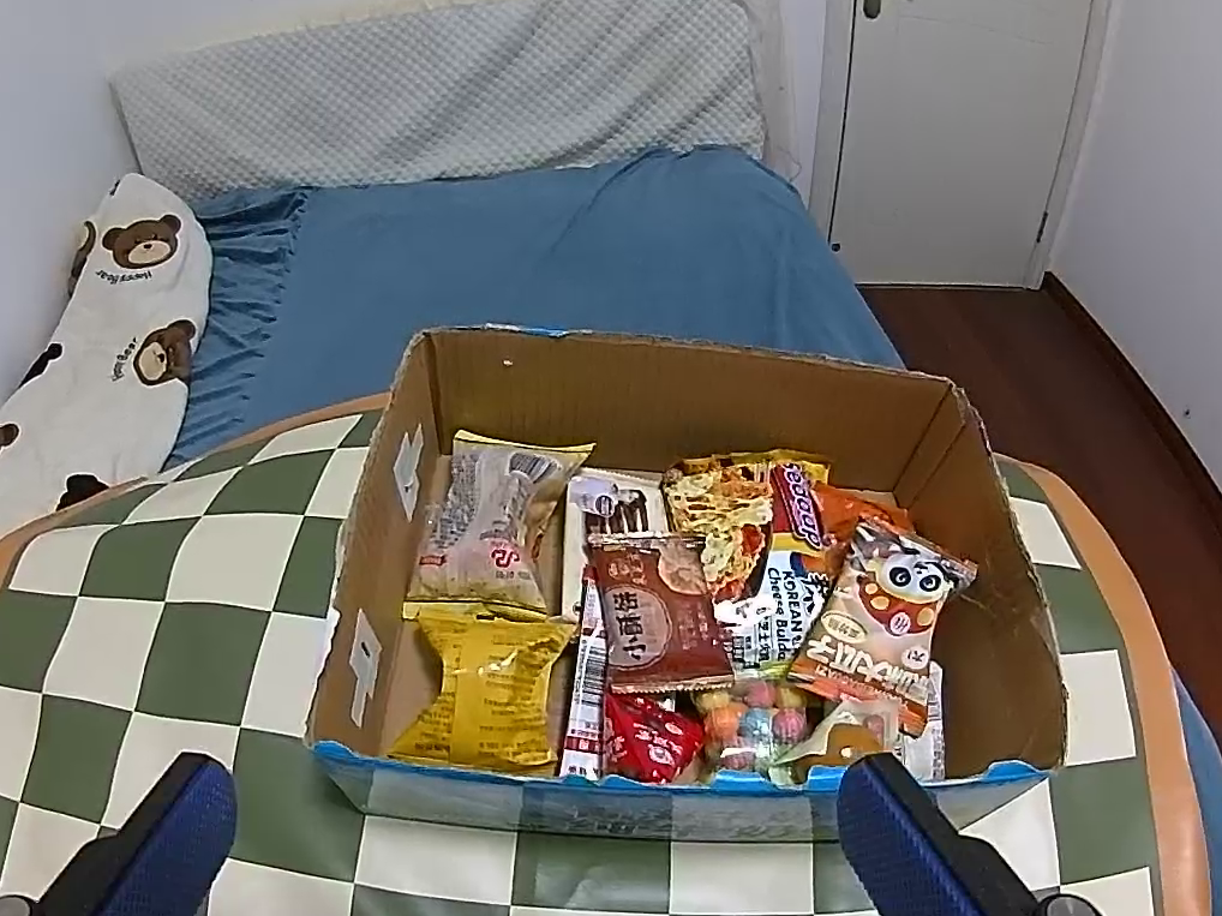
### Range to the crinkly yellow packet at pixel (485, 696), in centimetres?
Roughly 38.6 cm from the viewpoint.

### Is the brown packet at pixel (654, 616)'s width under 10 cm? (Y/N)
Y

